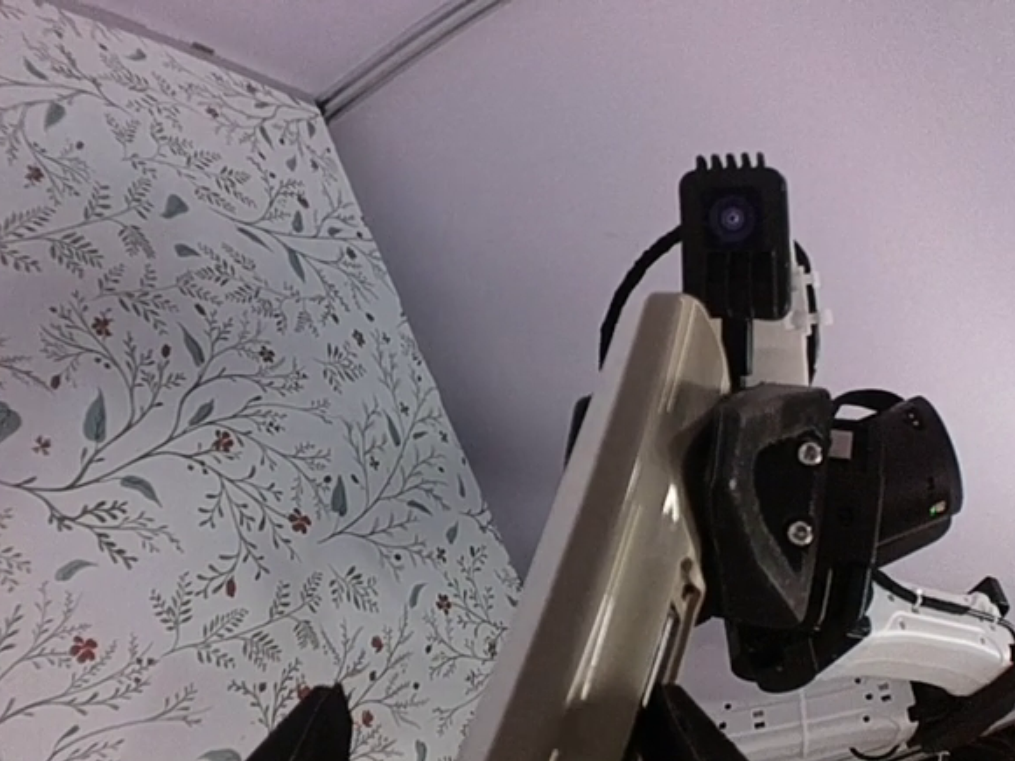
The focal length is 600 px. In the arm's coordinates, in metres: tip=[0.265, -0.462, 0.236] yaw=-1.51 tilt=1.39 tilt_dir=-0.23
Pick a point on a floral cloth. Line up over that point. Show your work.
Floral cloth: pixel (212, 511)
Where the gripper would land: (39, 737)
Offset right in the image ≈ 0.052 m
Offset up in the image ≈ 0.161 m
Image right, in the arm's axes = (cos(yaw), sin(yaw)) = (cos(-1.51), sin(-1.51)) = (0.061, -0.998)
Image up, in the arm's axes = (-sin(yaw), cos(yaw)) = (0.998, 0.061)
Move = offset right · image right + offset up · image up = 0.052 · (0.061, -0.998) + 0.161 · (0.998, 0.061) = (0.164, -0.042) m
Goal = tip + move = (0.265, -0.462) + (0.164, -0.042) = (0.429, -0.504) m
Distance to move = √(0.164² + (-0.042)²) = 0.169 m
Lined up already (within 0.02 m)? 0.169 ≥ 0.02, so no
